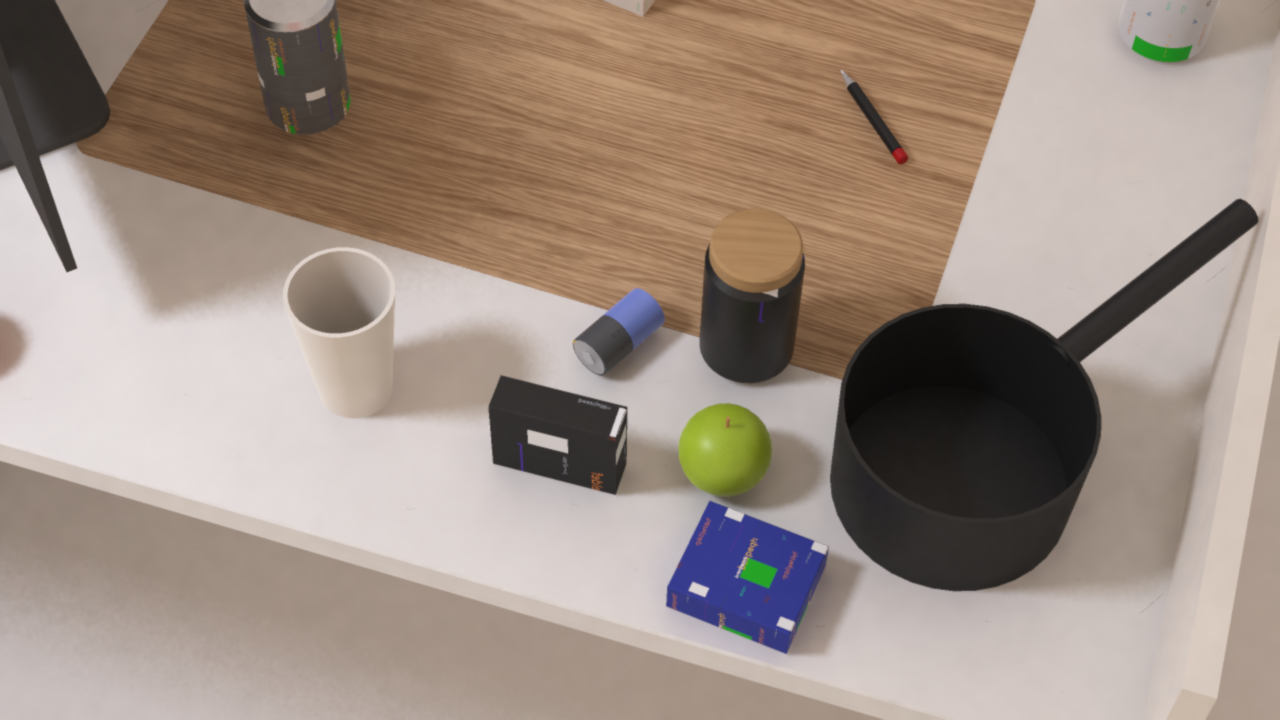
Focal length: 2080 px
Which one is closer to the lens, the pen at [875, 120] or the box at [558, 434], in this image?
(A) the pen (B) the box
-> B
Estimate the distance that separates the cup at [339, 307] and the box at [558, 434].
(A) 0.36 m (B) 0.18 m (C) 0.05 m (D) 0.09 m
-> B
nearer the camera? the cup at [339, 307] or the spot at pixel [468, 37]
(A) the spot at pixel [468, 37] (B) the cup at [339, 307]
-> B
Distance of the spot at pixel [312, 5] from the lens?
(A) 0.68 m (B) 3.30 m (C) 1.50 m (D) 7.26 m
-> C
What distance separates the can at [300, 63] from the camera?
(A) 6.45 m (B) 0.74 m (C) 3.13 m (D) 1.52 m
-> D
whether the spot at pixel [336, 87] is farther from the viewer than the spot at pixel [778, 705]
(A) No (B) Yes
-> A
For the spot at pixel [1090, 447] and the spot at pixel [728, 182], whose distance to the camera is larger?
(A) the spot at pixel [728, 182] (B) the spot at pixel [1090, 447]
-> A
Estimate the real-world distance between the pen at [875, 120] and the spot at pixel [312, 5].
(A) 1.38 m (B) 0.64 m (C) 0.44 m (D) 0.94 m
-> C
